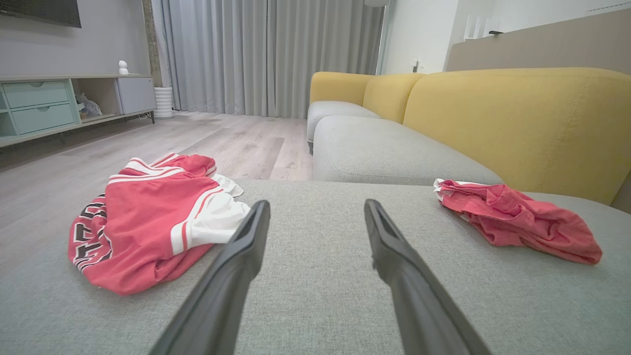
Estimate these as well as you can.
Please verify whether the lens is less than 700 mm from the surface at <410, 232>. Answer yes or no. Yes.
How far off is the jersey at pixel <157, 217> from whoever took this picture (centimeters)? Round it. 28 cm.
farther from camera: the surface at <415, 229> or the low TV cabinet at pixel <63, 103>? The low TV cabinet at pixel <63, 103>.
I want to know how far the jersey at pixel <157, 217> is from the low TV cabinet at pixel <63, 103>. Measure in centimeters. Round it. 207 cm.
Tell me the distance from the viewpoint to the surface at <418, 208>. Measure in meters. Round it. 0.39 m.
